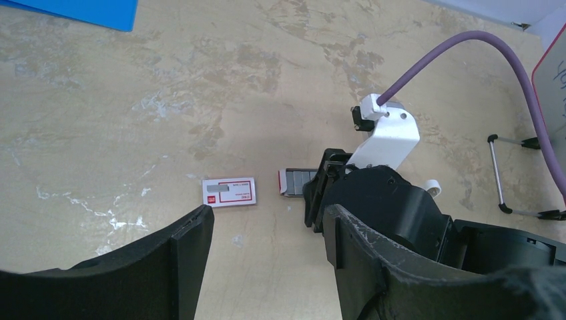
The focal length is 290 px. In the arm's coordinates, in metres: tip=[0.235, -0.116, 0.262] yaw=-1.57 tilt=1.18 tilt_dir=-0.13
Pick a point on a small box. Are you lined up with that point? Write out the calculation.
Small box: pixel (230, 191)
Spot straight below the gripper: (224, 240)
Error right in the image ≈ 0.002 m
Error up in the image ≈ 0.062 m
Image right, in the arm's axes = (cos(yaw), sin(yaw)) = (cos(-1.57), sin(-1.57)) = (0.001, -1.000)
Image up, in the arm's axes = (-sin(yaw), cos(yaw)) = (1.000, 0.001)
Move = error right × image right + error up × image up = 0.002 × (0.001, -1.000) + 0.062 × (1.000, 0.001) = (0.062, -0.002) m
Goal = tip + move = (0.235, -0.116) + (0.062, -0.002) = (0.297, -0.118) m
Length of the move = √(0.062² + (-0.002)²) = 0.062 m
Lined up (within 0.02 m)? 0.062 ≥ 0.02, so no
